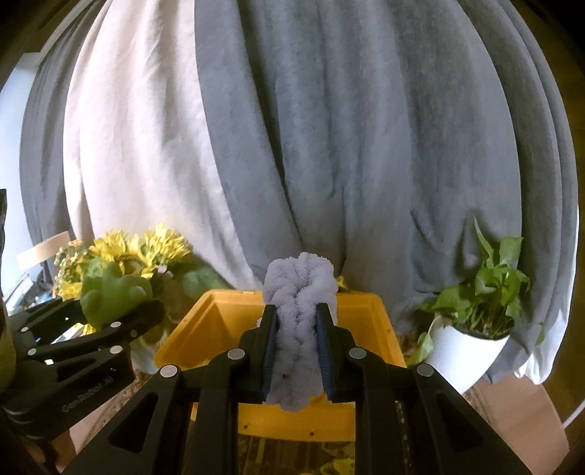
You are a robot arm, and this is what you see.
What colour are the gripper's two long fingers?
black
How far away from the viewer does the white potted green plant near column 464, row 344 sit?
Its depth is about 21.4 centimeters.
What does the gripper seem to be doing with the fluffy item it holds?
placing it in or lifting it from a bin
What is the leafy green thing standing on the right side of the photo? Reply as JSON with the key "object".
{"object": "potted plant"}
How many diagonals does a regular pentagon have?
five
